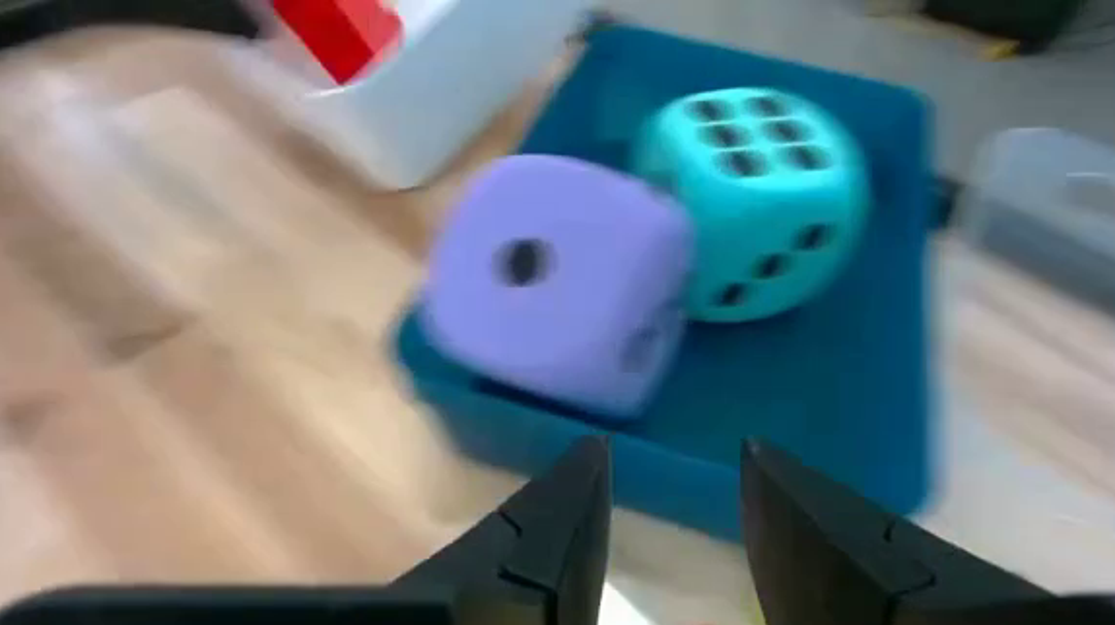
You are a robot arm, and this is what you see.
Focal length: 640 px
[request] Seen by the camera, which item is not farther left, the purple die at (562, 259) or the cyan die at (743, 148)?
[reply] The cyan die
[request] To stop the purple die at (562, 259) from being pushed sideways into the cyan die at (743, 148), which side of the purple die at (562, 259) should a stopper go on, right or left, as the camera sees it?
[reply] Right
